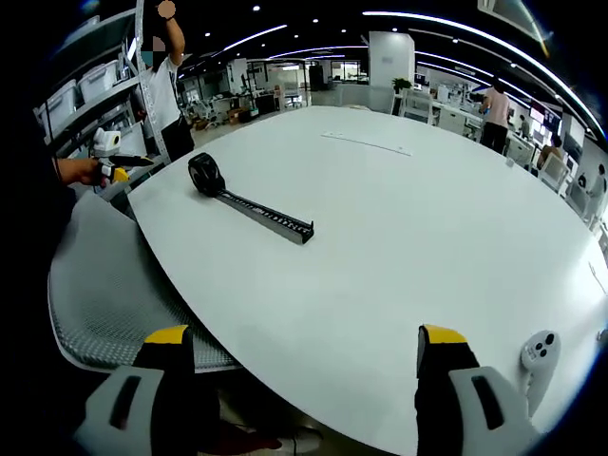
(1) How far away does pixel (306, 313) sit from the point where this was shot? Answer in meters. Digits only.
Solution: 0.202
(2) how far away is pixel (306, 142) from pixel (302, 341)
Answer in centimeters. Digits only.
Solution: 54.7
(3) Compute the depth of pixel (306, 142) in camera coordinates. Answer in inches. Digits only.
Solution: 22.2
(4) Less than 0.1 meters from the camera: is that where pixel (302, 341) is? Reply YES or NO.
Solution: NO
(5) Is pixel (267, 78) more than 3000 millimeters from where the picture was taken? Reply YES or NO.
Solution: YES
